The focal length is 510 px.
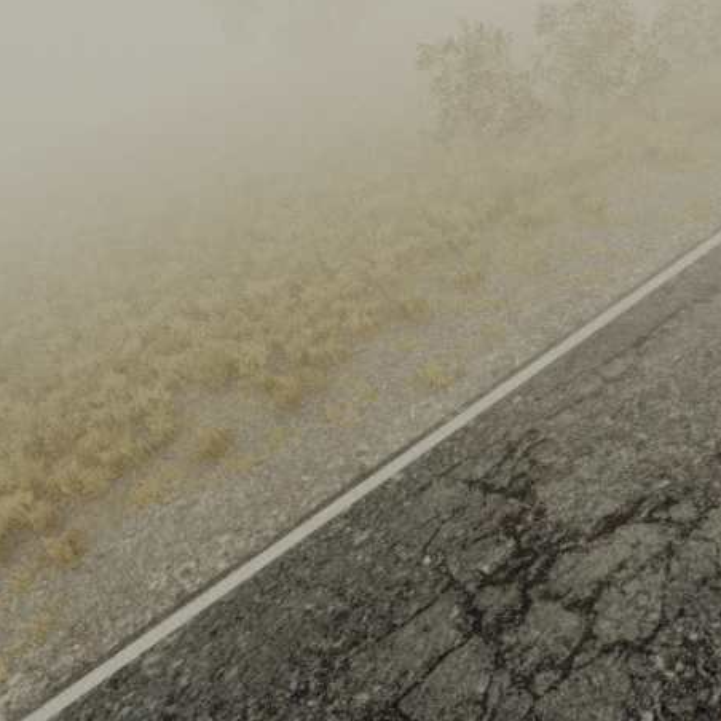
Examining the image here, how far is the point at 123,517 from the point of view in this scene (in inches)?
241

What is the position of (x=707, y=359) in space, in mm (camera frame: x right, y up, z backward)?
(3628, 13, -5410)

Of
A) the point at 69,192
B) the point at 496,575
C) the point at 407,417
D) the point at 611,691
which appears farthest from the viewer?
the point at 69,192

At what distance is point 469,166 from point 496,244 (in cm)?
434

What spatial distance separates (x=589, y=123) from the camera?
40.5 feet

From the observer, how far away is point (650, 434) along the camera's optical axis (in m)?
4.87

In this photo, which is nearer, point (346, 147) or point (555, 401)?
point (555, 401)

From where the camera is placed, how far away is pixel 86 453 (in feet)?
22.4

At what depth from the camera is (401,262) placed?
9.53 meters

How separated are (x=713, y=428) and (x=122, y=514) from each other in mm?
6412

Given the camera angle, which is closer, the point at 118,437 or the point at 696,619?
the point at 696,619

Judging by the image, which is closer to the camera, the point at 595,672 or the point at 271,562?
the point at 595,672

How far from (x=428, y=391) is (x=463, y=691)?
136 inches

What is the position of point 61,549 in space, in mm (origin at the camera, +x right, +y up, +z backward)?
(-3371, -2122, -5729)

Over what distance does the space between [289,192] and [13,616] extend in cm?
1102

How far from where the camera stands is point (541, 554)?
423cm

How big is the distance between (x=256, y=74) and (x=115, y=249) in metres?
32.9

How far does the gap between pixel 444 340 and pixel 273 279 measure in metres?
3.69

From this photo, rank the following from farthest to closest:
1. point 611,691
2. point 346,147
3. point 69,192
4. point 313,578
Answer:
point 69,192 > point 346,147 > point 313,578 > point 611,691

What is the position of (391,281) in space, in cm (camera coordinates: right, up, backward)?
(53, 137, -880)

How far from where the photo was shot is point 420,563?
4.46m

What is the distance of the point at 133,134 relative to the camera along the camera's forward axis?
31741mm
